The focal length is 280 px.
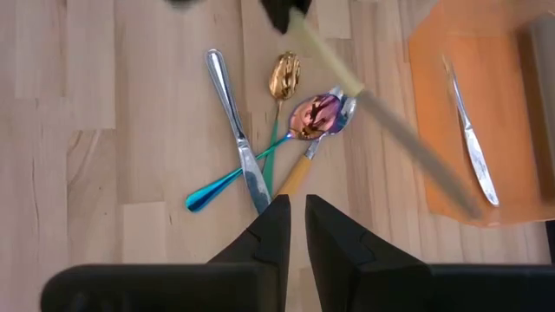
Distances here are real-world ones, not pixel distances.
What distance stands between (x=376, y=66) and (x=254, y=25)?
0.520 feet

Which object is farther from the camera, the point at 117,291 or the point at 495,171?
the point at 495,171

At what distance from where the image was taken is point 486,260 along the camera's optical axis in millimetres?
348

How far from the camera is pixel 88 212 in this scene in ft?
0.912

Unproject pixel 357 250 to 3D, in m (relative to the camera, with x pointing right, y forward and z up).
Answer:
(0.019, 0.064, -0.021)

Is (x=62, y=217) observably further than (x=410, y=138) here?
No

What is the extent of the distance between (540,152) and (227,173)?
41.3 centimetres

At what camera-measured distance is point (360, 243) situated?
0.219 ft

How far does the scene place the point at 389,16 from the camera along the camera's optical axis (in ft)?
1.187

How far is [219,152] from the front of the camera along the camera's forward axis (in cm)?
30.6

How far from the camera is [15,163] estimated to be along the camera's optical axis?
27.2cm

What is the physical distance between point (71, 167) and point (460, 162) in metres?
0.395

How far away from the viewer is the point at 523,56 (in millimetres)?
384

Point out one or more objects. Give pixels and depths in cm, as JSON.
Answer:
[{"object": "gold spoon", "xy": [284, 77], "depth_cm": 30.9}, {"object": "iridescent purple spoon", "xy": [314, 116], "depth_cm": 30.3}, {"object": "silver knife", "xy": [234, 121], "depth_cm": 30.7}]

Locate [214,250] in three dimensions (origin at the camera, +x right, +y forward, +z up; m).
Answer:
(-0.063, 0.295, -0.097)

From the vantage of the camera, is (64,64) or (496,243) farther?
(496,243)

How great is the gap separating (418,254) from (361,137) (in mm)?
156

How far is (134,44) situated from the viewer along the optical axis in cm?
30.3
